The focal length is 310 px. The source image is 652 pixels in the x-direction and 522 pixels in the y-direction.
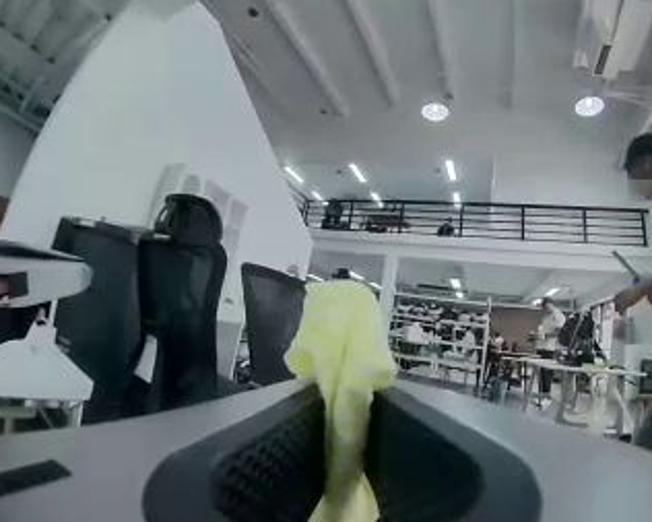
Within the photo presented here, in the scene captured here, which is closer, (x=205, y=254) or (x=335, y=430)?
(x=335, y=430)

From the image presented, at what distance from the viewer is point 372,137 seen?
642.1 centimetres

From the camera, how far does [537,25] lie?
3.316 metres

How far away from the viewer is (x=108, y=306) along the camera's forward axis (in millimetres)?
1206

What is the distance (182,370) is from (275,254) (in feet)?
10.025

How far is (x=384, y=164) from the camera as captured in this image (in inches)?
261.43

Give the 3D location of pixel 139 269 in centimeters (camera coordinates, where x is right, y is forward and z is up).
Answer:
(-72.2, 112.8, -4.4)

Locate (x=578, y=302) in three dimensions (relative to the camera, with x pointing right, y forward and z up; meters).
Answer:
(5.268, 5.372, -1.007)

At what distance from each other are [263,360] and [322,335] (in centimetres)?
85.7

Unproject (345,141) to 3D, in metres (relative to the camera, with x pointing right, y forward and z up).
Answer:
(0.416, 6.627, 2.679)

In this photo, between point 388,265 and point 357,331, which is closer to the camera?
point 357,331

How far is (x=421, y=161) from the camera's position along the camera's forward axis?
634.8cm

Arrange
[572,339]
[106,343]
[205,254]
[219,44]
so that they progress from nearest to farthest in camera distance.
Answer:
[205,254] → [106,343] → [572,339] → [219,44]

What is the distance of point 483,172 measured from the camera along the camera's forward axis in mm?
6029

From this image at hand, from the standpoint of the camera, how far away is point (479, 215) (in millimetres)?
5458

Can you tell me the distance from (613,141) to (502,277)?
3570 millimetres

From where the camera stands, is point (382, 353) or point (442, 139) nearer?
point (382, 353)

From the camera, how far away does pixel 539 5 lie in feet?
9.809

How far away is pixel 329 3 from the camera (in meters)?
4.102

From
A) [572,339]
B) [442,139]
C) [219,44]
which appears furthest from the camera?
[442,139]

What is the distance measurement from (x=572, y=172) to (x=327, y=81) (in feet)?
16.765

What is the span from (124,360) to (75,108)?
124.6 centimetres

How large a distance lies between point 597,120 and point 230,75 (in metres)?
6.361
